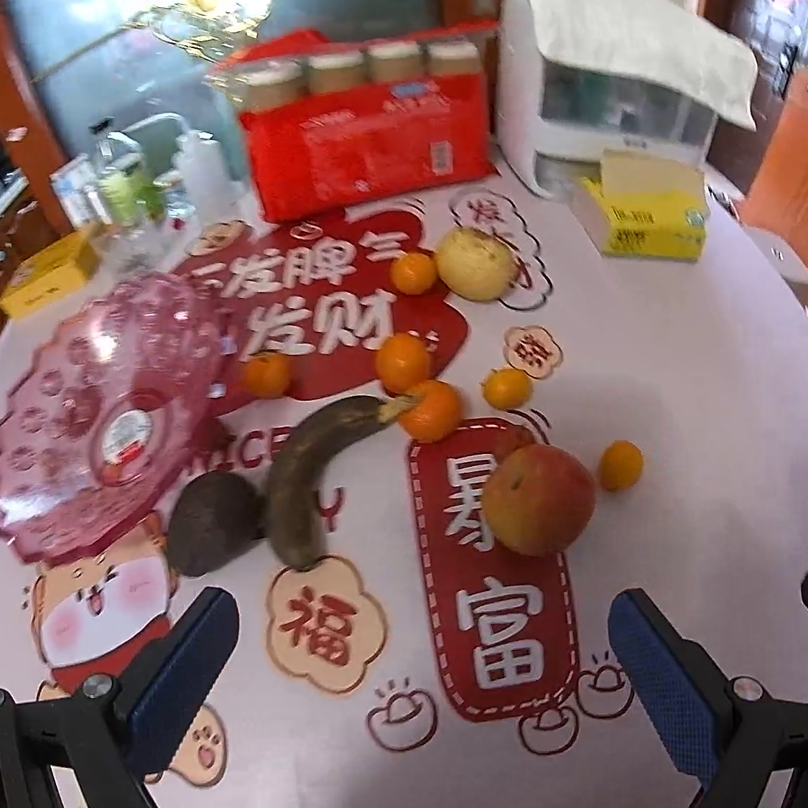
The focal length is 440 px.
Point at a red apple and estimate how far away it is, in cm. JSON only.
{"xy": [538, 499], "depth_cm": 24.3}
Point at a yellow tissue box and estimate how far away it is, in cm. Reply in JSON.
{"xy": [643, 210], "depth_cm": 36.6}
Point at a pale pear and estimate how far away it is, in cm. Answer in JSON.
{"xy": [477, 263], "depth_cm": 33.5}
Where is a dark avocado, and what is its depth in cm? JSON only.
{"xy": [213, 515], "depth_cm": 25.4}
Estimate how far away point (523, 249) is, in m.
0.41
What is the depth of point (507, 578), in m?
0.28
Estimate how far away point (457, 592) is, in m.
0.28
